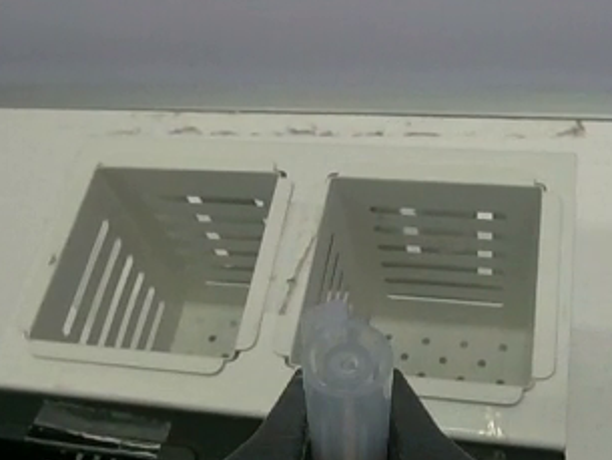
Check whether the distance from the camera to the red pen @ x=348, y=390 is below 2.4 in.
no
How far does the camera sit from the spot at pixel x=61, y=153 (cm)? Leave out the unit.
50.9
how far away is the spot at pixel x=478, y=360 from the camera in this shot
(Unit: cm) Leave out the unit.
34.2
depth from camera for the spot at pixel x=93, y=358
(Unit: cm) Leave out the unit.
25.7
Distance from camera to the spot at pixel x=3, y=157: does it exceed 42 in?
no
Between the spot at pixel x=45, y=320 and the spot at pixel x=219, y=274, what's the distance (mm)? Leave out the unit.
100
